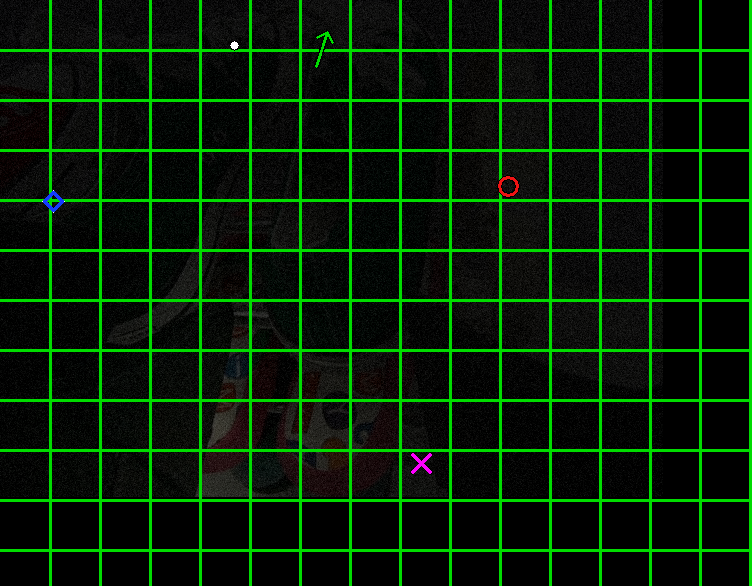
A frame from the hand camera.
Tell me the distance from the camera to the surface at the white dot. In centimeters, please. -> 22.2
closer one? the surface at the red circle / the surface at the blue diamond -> surface at the red circle
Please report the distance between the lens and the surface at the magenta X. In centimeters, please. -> 45.2
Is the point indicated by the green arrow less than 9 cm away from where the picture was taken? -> No
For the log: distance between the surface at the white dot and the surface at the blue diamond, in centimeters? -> 15.4
